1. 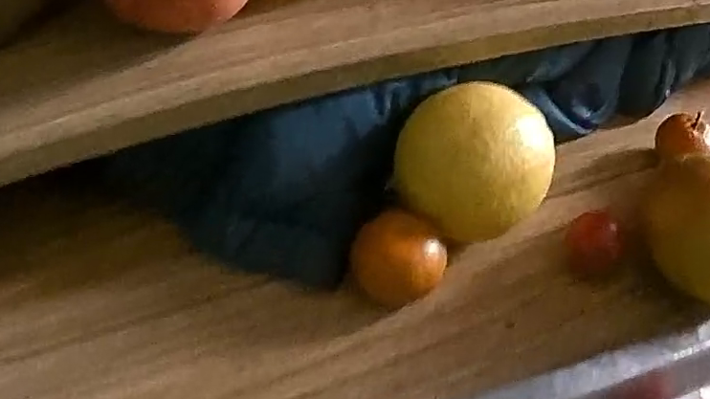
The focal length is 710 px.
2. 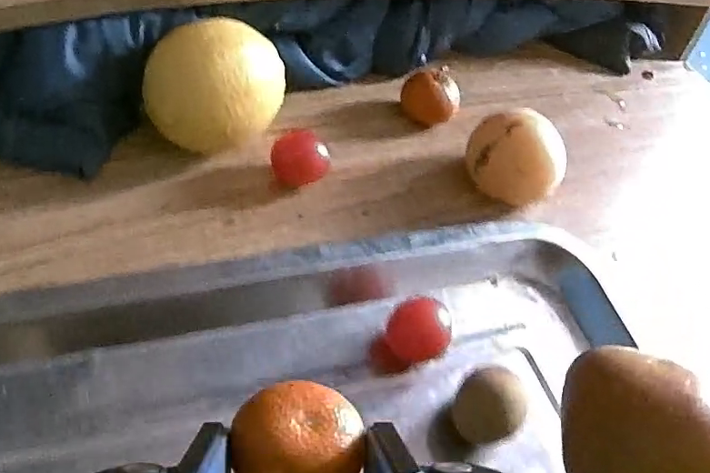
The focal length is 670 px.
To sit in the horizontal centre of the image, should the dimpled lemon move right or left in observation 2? right
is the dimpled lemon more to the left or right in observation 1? right
